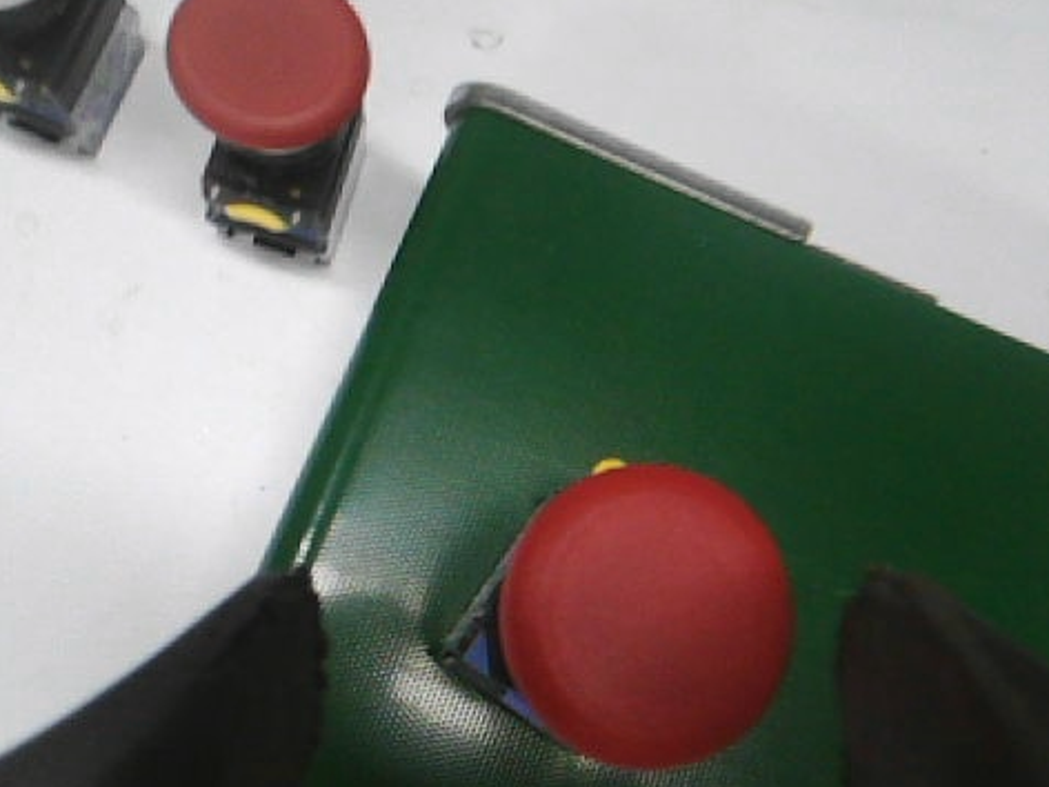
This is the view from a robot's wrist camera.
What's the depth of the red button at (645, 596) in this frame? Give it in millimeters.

124

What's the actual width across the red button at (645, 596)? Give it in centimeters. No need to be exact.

3

